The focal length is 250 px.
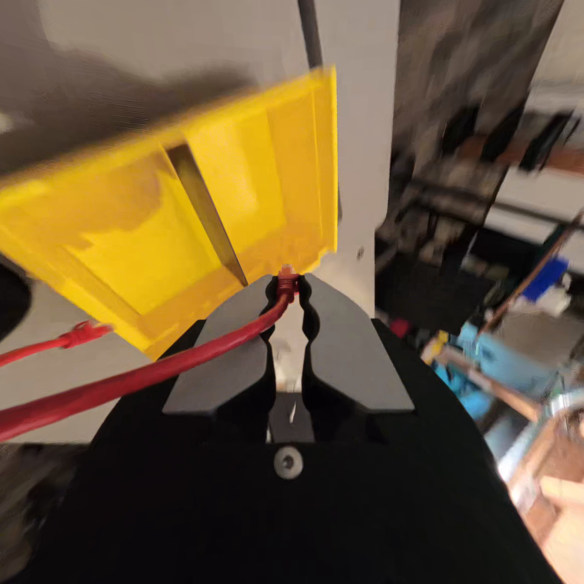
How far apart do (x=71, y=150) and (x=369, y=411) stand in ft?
0.964

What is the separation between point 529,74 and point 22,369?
4367 millimetres

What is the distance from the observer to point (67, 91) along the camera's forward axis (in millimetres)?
189

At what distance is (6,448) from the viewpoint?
102.8cm

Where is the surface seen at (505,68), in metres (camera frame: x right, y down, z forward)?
(1.887, -1.979, 2.170)

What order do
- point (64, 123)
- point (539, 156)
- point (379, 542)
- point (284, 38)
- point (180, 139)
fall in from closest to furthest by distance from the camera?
1. point (379, 542)
2. point (180, 139)
3. point (64, 123)
4. point (284, 38)
5. point (539, 156)

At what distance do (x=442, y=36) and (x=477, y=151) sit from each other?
3.333ft

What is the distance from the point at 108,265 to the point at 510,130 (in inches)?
106.27

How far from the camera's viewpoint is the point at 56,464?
1.239m

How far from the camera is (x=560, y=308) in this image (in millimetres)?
1625

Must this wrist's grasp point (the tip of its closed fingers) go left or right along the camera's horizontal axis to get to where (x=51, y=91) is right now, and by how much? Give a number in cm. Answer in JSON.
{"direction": "left", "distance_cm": 17.9}

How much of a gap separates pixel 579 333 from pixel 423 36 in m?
6.563

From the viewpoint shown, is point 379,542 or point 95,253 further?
point 95,253

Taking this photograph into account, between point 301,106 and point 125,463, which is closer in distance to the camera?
point 125,463

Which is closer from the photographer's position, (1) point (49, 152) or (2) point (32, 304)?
(1) point (49, 152)

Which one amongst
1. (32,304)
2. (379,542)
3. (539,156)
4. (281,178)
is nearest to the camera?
(379,542)

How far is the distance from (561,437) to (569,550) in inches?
60.62

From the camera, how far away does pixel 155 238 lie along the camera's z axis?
0.288 meters

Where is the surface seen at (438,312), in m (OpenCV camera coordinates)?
(0.742, 0.105, 1.239)

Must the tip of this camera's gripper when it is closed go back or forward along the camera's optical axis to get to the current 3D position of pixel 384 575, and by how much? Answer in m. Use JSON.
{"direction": "back", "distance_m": 0.108}

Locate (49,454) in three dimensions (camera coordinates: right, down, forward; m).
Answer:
(-1.175, 0.788, 1.185)

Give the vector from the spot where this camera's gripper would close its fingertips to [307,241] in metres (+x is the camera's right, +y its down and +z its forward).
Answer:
(0.026, -0.070, 0.232)

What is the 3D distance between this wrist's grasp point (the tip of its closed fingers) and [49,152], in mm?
230

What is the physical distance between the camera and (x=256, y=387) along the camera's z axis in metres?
0.070

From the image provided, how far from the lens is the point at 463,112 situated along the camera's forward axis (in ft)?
6.310

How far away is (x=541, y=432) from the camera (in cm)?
417.2

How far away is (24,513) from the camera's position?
125.3 cm
